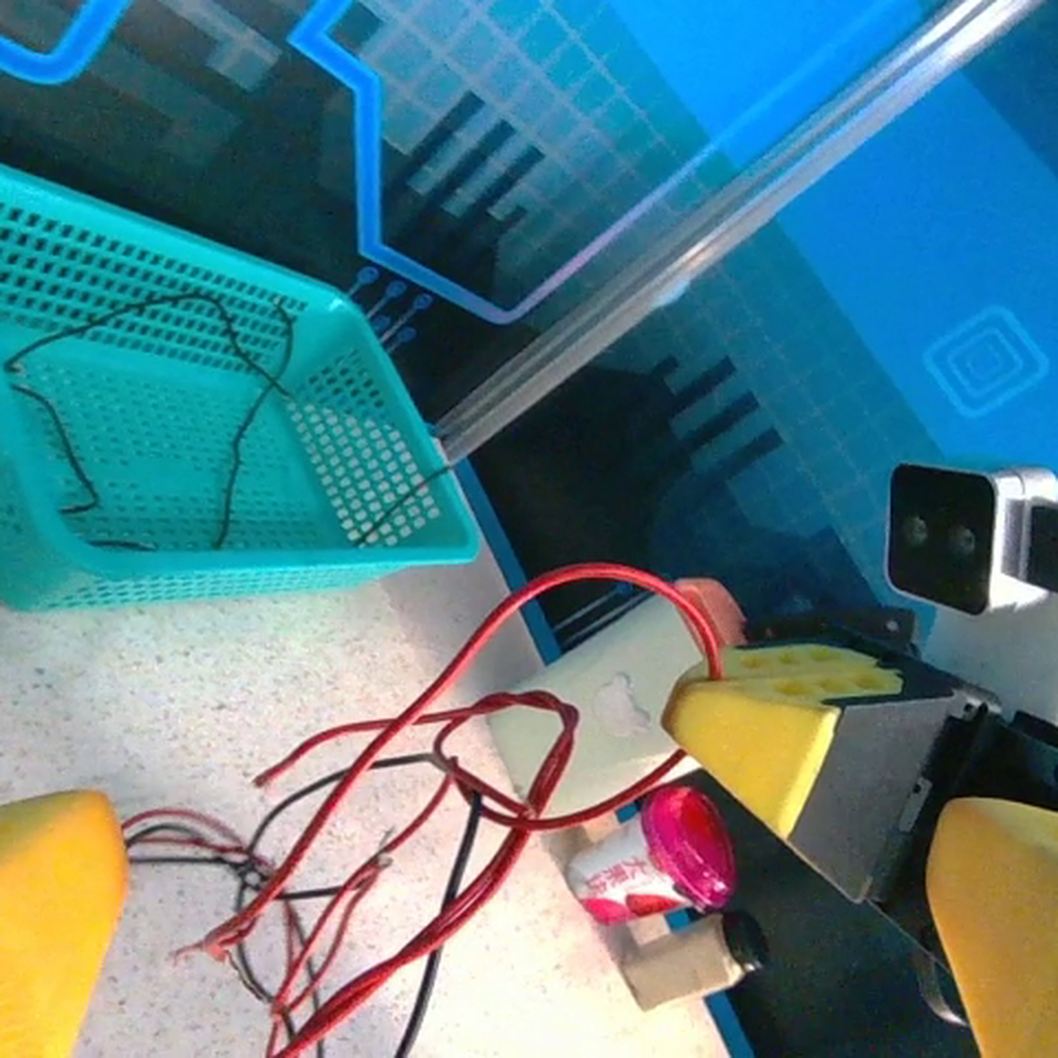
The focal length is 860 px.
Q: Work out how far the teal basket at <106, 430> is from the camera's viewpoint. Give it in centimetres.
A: 56.7 centimetres
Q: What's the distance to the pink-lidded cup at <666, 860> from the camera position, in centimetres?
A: 63.2 centimetres
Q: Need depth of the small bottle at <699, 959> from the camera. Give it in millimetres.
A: 644 millimetres
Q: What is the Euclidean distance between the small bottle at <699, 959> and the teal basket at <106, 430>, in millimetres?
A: 572 millimetres
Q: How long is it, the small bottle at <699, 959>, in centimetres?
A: 11.2 centimetres
